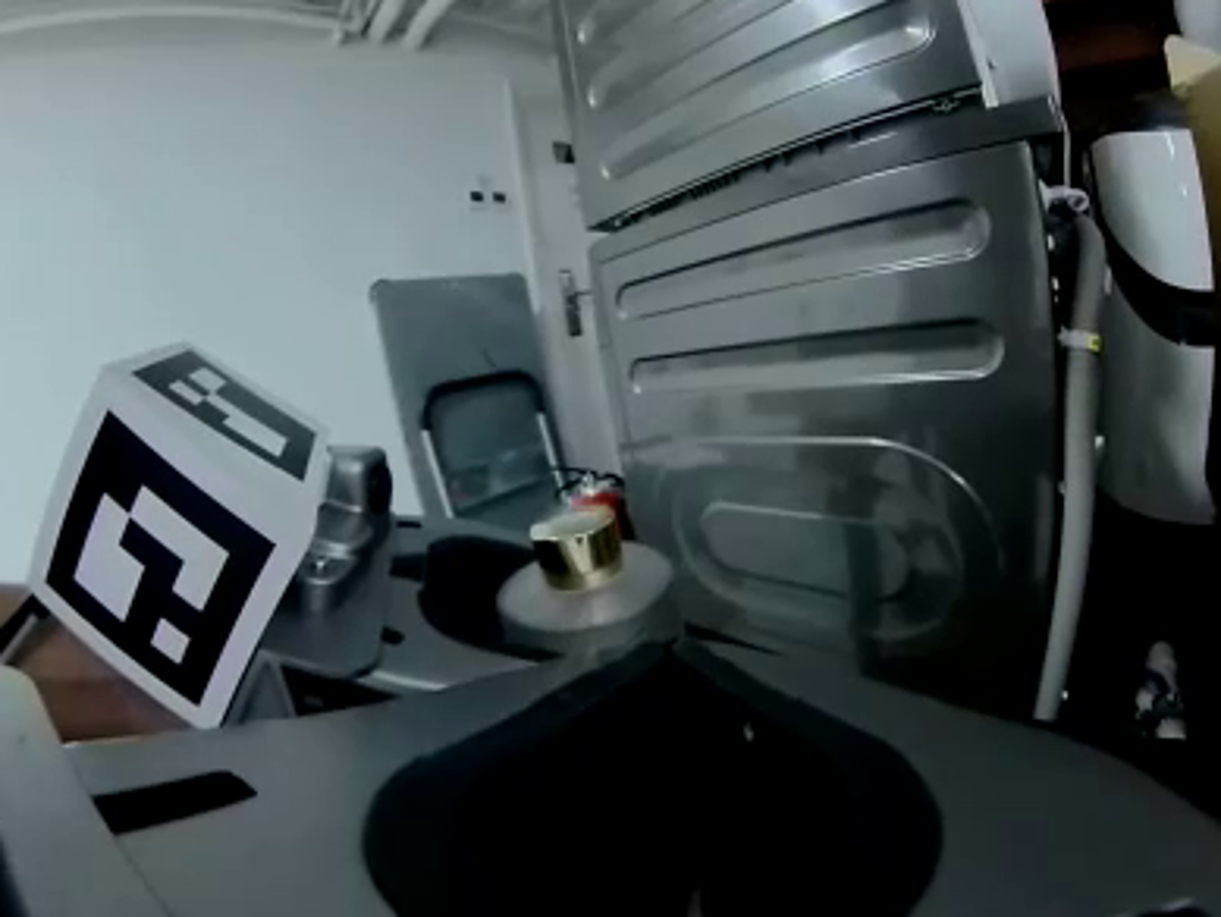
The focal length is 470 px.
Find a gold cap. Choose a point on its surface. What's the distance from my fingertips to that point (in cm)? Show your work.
Where the fingertips would meet: pixel (630, 630), depth ≈ 10.7 cm
Gold cap: pixel (579, 548), depth ≈ 14.1 cm
Ahead = object depth - fingertip depth = 14.1 - 10.7 = 3.4 cm
Right of the fingertips ≈ -1.8 cm
Down from the fingertips ≈ -1.0 cm
Total distance = sqrt(ahead^2 + right^2 + down^2) = sqrt(3.4^2 + (-1.8)^2 + (-1.0)^2) = 4.0 cm
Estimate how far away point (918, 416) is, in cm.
36.1
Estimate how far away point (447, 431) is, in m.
1.639
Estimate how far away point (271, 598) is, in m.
0.082
